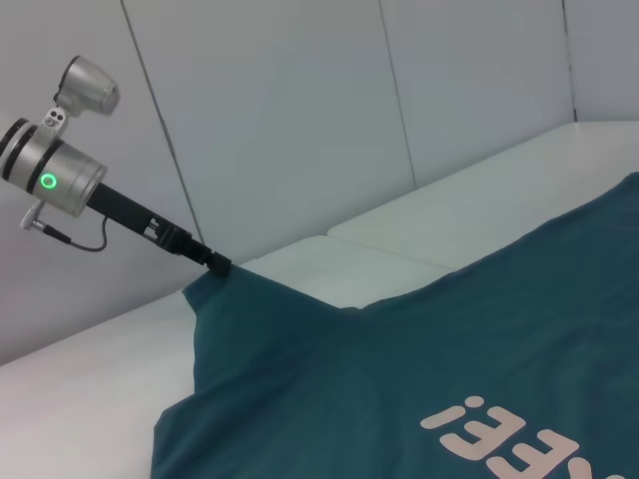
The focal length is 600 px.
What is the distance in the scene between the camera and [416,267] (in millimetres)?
727

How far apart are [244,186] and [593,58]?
2.286ft

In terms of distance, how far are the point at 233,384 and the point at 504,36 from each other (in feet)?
2.768

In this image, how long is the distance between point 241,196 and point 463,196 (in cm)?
34.6

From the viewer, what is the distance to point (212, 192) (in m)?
0.901

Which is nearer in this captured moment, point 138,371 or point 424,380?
point 424,380

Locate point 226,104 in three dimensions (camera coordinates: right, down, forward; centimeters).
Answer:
(-14.5, -20.1, 88.6)

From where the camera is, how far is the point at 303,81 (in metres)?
0.935

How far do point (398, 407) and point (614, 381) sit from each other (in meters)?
0.155

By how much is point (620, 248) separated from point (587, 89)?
63.4 centimetres

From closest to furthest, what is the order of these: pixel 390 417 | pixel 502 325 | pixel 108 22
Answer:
pixel 390 417
pixel 502 325
pixel 108 22

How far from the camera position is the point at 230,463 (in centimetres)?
45.5

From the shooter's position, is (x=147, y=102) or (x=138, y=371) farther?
(x=147, y=102)

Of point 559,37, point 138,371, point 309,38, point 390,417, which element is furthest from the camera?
point 559,37

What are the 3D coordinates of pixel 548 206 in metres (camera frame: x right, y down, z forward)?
(0.295, -0.048, 0.806)

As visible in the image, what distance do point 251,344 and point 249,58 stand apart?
0.467 meters

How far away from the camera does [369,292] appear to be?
0.693 meters

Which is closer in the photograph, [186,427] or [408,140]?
[186,427]

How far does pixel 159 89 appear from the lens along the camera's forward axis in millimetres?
841

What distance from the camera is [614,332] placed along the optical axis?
1.605ft

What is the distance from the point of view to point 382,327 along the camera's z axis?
0.598 metres

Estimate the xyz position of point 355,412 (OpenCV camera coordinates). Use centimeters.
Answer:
(2.4, 13.4, 47.5)

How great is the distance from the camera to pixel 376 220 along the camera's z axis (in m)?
0.952
